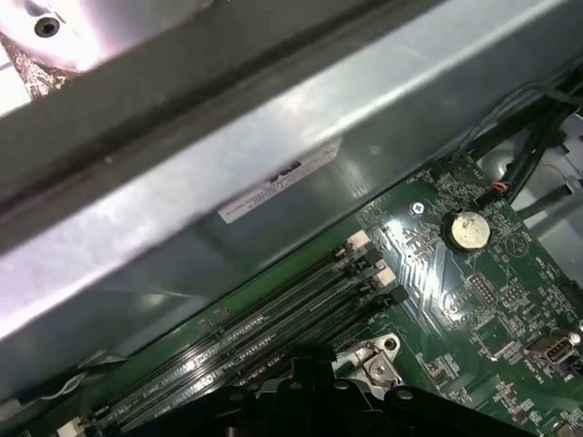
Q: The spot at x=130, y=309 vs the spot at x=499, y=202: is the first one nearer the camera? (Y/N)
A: Y
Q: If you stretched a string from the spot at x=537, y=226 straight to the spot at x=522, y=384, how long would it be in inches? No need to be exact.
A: 4 inches
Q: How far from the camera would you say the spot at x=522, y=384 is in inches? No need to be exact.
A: 7 inches
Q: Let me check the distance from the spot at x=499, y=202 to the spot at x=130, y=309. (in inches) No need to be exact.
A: 7 inches
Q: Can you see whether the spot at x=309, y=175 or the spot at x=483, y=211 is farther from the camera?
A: the spot at x=483, y=211
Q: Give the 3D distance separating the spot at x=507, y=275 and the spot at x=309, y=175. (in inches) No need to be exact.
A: 6 inches
